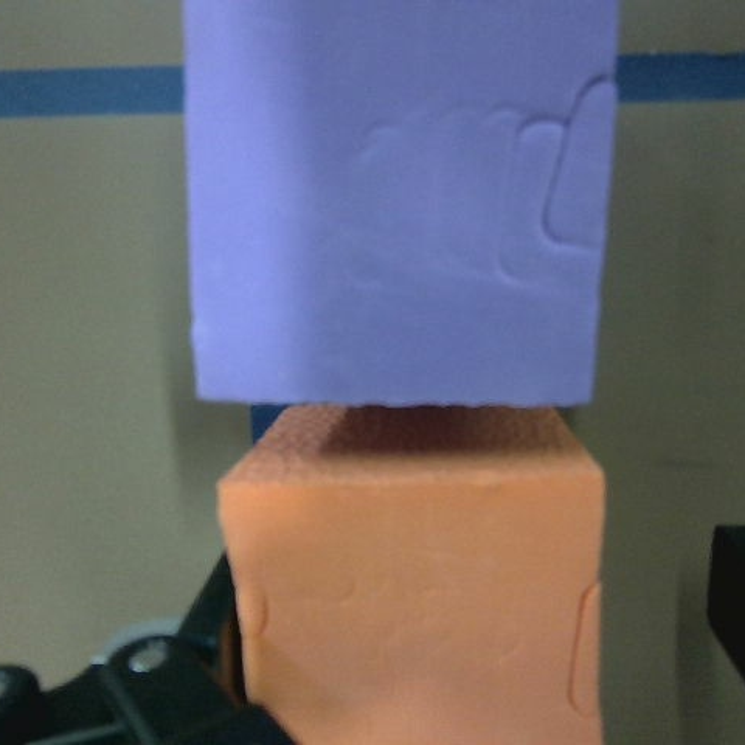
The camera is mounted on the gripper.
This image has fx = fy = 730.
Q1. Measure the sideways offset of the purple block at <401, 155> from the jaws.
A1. left 1.6 cm

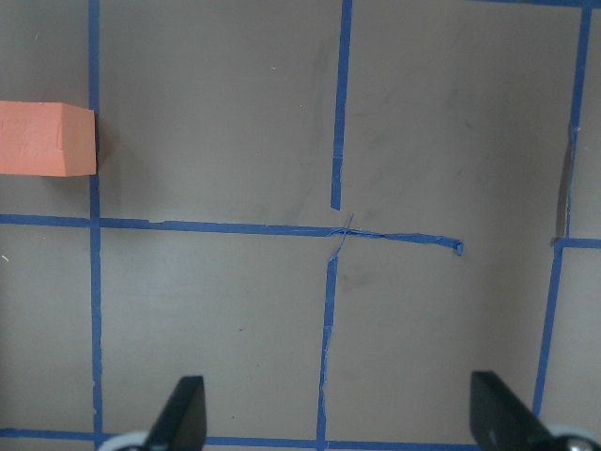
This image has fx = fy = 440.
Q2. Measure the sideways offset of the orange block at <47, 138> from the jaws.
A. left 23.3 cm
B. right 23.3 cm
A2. A.

